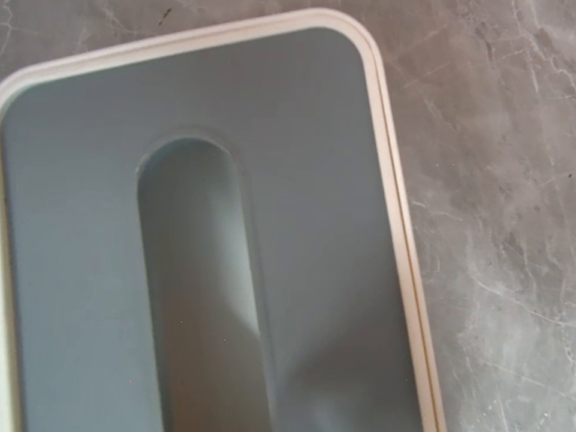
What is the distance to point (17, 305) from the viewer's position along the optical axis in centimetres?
13.4

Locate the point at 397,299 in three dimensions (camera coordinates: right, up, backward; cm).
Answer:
(3.0, -2.1, -10.5)

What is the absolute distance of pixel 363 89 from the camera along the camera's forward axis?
0.381 feet

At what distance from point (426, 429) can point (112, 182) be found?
0.360ft

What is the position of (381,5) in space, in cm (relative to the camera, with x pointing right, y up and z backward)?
(4.3, 8.9, -18.2)

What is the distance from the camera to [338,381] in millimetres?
107

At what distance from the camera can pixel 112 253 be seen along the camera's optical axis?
129mm

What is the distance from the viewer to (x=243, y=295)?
0.118m

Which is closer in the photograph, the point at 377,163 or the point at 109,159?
the point at 377,163

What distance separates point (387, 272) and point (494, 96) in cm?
10.5

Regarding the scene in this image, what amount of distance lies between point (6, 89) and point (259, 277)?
0.095 meters

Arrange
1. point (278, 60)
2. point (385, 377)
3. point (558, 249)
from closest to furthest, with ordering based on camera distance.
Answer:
point (385, 377), point (278, 60), point (558, 249)

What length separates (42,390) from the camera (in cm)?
12.8

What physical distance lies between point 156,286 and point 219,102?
0.052m

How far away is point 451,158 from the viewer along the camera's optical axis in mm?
164

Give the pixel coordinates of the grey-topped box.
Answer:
(85, 293)

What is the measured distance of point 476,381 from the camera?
149mm

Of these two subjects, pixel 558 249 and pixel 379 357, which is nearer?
pixel 379 357
